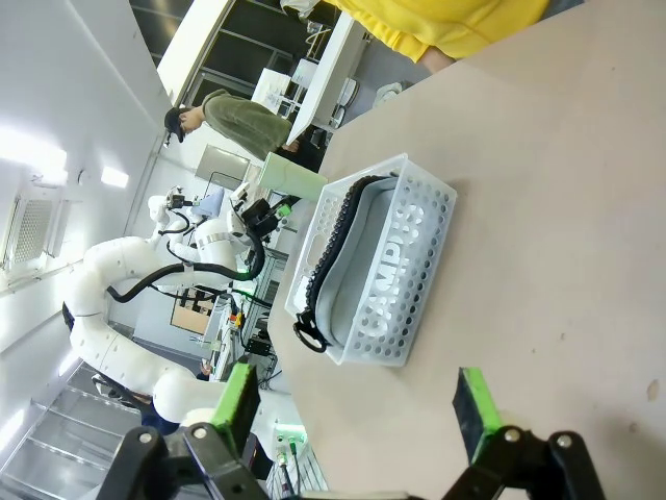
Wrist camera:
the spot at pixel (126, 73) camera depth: 2.91 m
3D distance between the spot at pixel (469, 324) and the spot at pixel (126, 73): 3.81 m
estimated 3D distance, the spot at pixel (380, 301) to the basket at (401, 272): 0.04 m
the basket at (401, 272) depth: 0.37 m
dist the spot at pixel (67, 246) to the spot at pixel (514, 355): 3.88 m
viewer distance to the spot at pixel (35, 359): 2.73 m
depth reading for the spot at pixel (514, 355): 0.24 m
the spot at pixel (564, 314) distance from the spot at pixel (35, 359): 4.06 m
